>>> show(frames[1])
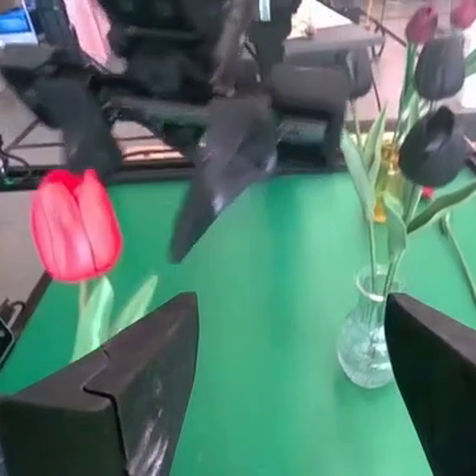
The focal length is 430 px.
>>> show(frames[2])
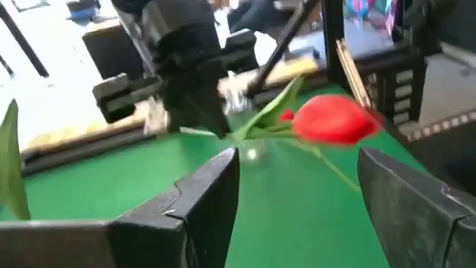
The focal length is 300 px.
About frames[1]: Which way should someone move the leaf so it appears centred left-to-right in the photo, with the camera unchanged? left
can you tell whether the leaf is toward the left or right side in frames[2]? left
